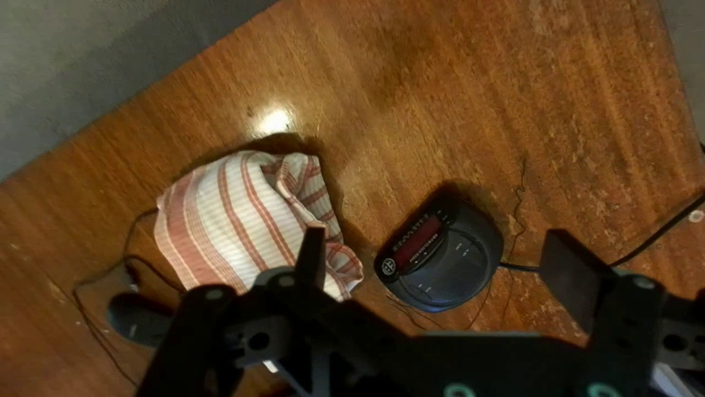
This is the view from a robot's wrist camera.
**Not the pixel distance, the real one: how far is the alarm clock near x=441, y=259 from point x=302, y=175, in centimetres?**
17.3

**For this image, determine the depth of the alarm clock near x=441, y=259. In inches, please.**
16.9

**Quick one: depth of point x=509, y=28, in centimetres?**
39.2

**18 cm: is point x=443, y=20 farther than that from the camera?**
Yes.

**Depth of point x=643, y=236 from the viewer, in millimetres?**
455

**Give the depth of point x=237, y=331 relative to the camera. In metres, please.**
0.108

